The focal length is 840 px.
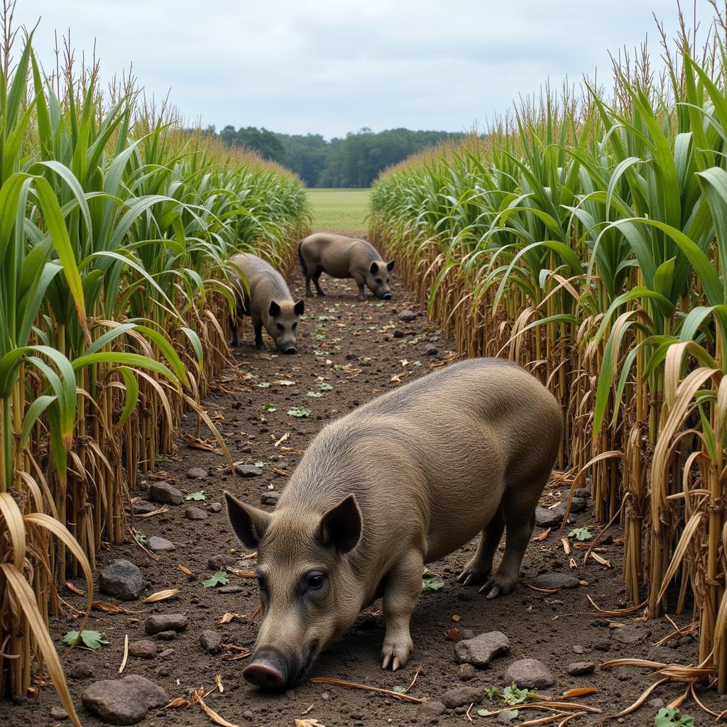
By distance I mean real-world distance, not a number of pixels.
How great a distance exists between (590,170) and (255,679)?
2.24 m

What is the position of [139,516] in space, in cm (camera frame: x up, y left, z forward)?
(-72, 105, 395)

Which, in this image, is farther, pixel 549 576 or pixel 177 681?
pixel 549 576

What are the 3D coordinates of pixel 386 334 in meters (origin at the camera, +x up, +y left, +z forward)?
(0.32, -0.25, 9.20)

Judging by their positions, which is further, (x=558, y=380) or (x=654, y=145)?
(x=558, y=380)

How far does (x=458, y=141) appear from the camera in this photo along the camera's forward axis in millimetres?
12430

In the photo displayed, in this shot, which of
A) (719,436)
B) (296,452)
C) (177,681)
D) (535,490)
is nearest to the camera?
(719,436)

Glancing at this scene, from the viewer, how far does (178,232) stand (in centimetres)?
418

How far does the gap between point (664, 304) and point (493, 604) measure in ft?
4.23

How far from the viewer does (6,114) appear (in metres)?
2.41

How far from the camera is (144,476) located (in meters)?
4.41

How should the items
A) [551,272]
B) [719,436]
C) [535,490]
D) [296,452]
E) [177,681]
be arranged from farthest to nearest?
[296,452], [551,272], [535,490], [177,681], [719,436]

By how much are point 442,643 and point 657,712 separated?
0.79m

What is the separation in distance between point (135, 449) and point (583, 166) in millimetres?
2480

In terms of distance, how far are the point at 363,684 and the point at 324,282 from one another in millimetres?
12567

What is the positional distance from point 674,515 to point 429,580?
1.12m

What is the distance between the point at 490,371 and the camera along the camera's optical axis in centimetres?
338

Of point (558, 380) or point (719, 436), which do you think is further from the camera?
point (558, 380)

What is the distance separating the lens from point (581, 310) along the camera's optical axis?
4.11 metres

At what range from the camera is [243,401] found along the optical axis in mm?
6289

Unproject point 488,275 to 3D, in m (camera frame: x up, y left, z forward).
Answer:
(0.49, -0.69, 4.65)

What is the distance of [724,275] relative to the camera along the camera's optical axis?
91.5 inches

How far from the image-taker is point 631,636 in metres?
2.77
